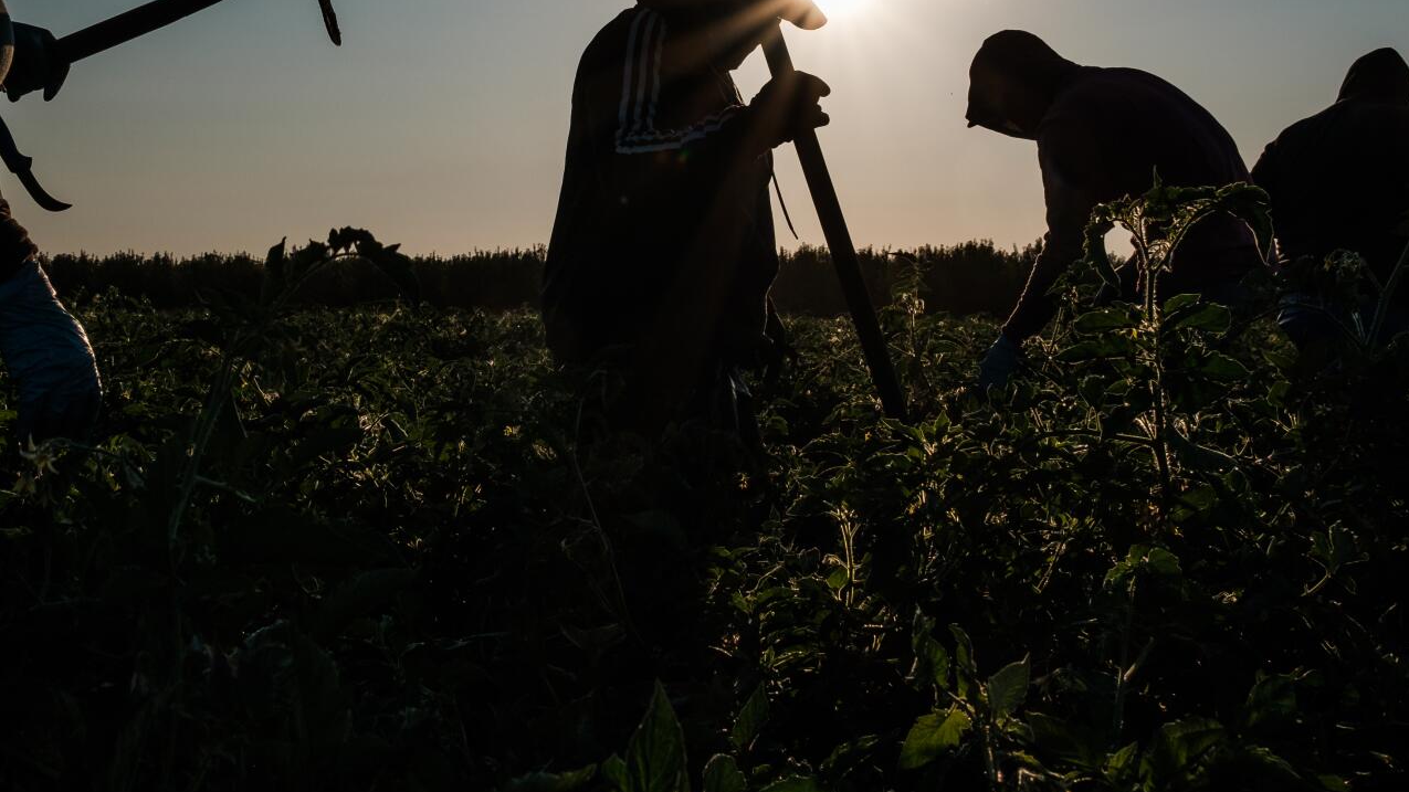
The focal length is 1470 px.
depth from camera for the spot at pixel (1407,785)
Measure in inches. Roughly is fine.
The spot at pixel (1407,785) sits about 34 inches away.
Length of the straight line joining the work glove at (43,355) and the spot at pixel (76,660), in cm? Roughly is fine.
~68 centimeters
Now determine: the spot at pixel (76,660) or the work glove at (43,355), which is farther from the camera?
Farther: the work glove at (43,355)
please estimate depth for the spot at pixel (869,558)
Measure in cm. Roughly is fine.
Estimated at 111 centimeters.
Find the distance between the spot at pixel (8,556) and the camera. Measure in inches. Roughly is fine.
Approximately 27 inches.
